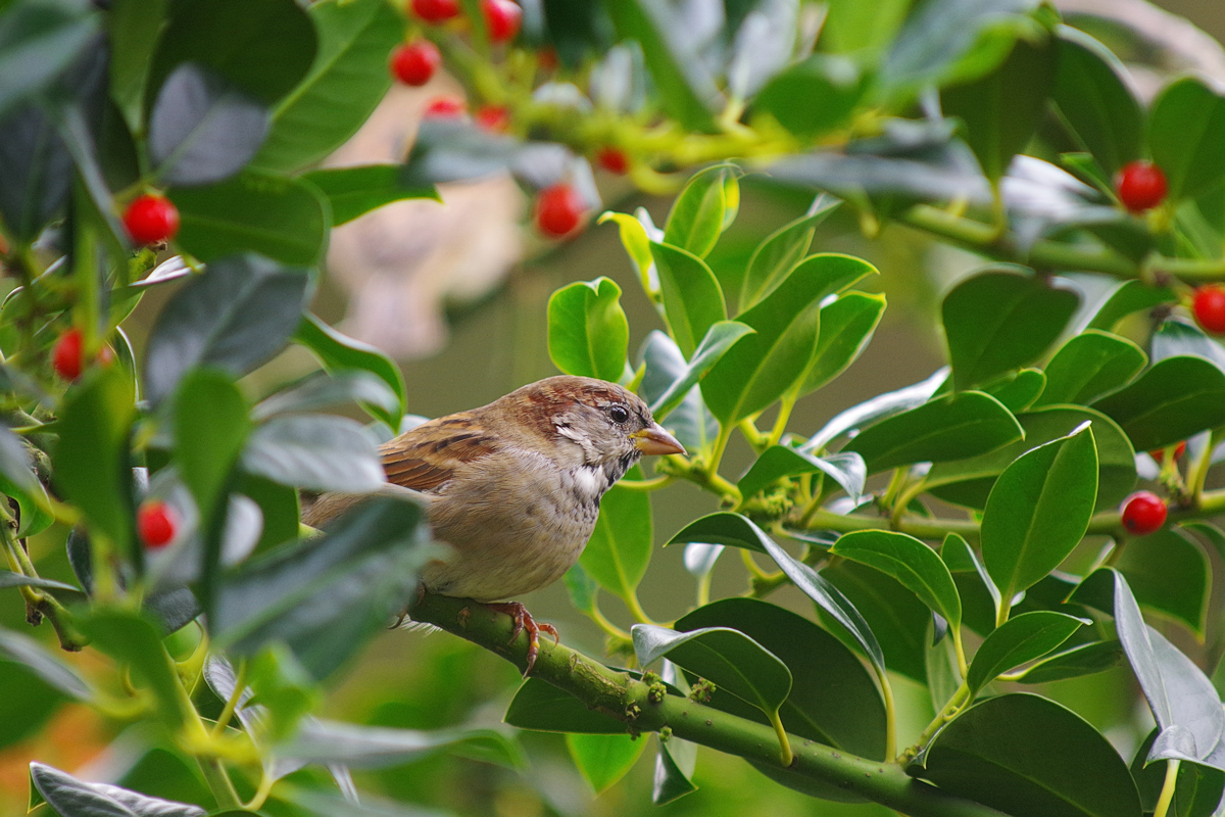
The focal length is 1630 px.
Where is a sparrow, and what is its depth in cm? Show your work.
Position in the image: (516, 486)
Edge pixels: (306, 523), (644, 405)
Size in the image = sqrt((644 - 306)^2 + (523 - 405)^2) = 358 px
Actual size ≈ 10.5 cm
Depth = focal length * actual size / size in the image = 1630 * 10.5 / 358 = 47.8 cm
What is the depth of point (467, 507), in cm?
46.4
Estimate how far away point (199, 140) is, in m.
0.287
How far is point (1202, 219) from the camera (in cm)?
39.3
